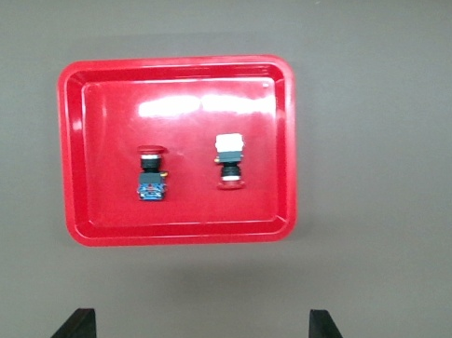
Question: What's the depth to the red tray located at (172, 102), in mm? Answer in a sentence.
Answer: The distance between the lens and the red tray located at (172, 102) is 534 mm.

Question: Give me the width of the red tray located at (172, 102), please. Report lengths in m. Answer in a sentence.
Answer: The real width of the red tray located at (172, 102) is roughly 0.330 m.

